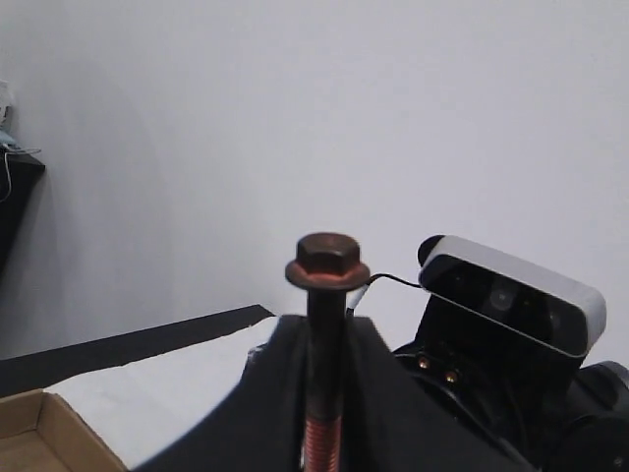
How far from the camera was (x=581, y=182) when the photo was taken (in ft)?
2.210

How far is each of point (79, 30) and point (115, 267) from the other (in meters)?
0.591

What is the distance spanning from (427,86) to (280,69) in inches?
11.55

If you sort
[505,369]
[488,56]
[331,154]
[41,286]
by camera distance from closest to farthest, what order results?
[505,369] < [488,56] < [331,154] < [41,286]

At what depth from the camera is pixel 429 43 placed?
776 millimetres

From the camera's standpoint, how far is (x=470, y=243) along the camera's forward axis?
0.224 meters

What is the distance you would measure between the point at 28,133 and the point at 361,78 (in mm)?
973

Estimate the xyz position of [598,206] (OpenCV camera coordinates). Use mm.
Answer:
(383, -11, 665)

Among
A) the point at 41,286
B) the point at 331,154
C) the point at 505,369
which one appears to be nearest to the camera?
the point at 505,369

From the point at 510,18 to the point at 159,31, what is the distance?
73.5cm

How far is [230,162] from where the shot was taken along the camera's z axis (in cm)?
98.7

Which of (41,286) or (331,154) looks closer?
(331,154)

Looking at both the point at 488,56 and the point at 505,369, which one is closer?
the point at 505,369

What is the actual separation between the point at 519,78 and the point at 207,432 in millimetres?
745

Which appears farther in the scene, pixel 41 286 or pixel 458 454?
pixel 41 286

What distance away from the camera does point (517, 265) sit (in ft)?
0.694

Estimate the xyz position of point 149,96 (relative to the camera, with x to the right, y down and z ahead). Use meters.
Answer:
(-0.370, -0.264, 1.092)

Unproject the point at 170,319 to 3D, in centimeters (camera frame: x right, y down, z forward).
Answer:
(-31.7, 22.8, 106.7)

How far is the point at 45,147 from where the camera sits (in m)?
1.275

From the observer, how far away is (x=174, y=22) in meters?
1.058

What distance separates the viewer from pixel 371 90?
83.2 centimetres

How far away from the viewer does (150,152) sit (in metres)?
1.093

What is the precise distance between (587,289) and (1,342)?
156.2cm
